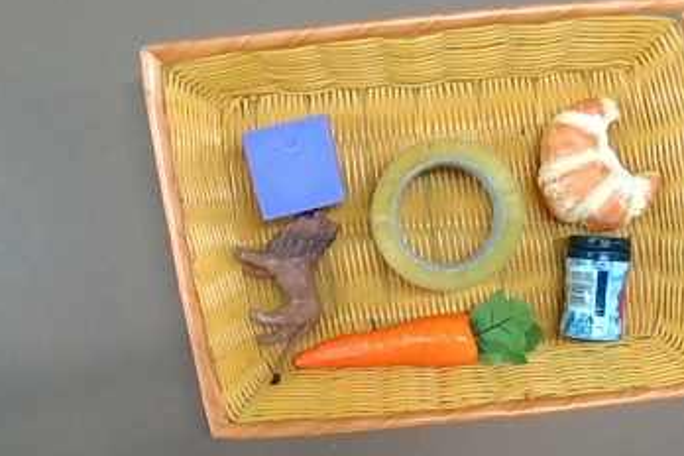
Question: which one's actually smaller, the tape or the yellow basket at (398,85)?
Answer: the tape

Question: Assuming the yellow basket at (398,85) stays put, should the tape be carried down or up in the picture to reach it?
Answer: up

